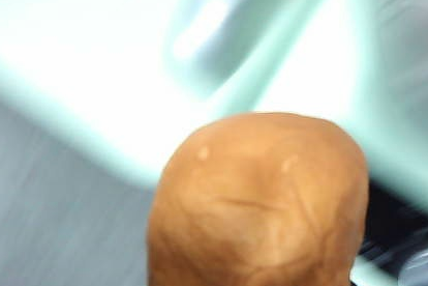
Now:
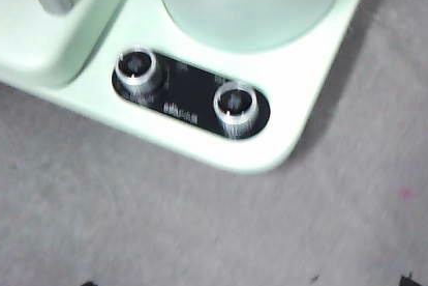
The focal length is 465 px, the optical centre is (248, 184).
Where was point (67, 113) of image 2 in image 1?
hidden
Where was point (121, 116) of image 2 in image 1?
hidden
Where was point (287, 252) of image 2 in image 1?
out of view
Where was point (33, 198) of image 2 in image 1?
[127, 279]
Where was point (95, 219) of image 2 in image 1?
out of view
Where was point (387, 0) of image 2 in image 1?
out of view
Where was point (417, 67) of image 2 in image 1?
out of view
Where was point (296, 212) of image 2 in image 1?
out of view
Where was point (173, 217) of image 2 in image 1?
out of view
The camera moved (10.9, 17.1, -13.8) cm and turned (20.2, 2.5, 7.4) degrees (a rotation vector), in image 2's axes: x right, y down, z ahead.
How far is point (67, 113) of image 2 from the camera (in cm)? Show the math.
In image 1: hidden, so can't triangulate
Depth ~ 43.7 cm
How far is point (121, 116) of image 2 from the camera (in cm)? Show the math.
In image 1: hidden, so can't triangulate
Depth ~ 37.2 cm
